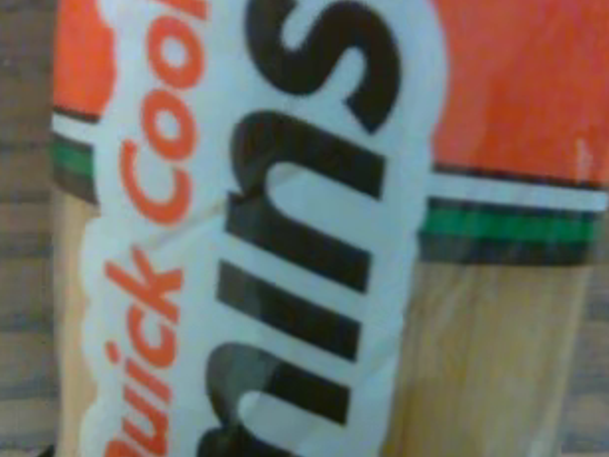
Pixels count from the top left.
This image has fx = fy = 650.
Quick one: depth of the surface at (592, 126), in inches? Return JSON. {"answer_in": 2.3}
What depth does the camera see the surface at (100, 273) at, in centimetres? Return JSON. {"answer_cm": 5.7}
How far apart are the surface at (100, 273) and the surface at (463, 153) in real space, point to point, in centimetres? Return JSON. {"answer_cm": 3.3}
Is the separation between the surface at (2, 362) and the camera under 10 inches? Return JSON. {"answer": true}
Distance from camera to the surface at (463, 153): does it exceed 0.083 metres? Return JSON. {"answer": false}
